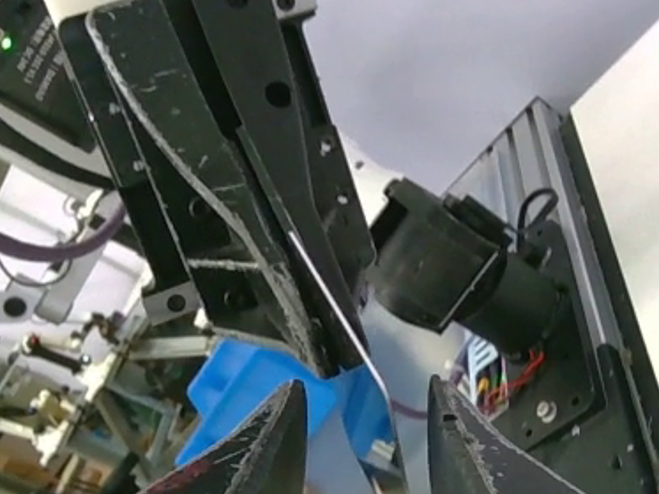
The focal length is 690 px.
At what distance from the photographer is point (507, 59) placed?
0.70 m

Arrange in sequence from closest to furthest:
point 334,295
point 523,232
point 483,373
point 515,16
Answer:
1. point 334,295
2. point 483,373
3. point 523,232
4. point 515,16

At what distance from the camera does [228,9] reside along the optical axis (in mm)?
199

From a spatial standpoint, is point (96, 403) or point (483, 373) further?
point (96, 403)

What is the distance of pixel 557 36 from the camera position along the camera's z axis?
0.68 m

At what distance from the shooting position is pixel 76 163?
29.0 cm

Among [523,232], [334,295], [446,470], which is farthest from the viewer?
[523,232]

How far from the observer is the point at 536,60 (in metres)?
0.70

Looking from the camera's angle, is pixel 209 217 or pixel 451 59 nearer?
pixel 209 217

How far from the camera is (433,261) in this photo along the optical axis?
1.397ft

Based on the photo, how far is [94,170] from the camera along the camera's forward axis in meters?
0.29

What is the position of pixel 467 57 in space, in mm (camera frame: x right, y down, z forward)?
(140, -192, 708)

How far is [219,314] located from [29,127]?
0.12 metres

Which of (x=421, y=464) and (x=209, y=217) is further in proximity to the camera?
(x=421, y=464)

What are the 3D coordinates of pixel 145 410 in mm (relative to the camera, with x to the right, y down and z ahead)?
(-777, 697, 2959)

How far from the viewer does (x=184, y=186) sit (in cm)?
21.1

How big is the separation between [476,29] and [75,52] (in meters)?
0.55

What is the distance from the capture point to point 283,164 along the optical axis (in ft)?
0.60

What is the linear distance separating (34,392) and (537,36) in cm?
298.7

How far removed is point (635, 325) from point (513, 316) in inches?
3.10

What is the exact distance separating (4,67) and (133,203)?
0.09m

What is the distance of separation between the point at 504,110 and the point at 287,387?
656mm

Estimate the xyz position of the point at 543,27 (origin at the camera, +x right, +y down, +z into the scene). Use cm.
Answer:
(21.0, -21.5, 67.9)
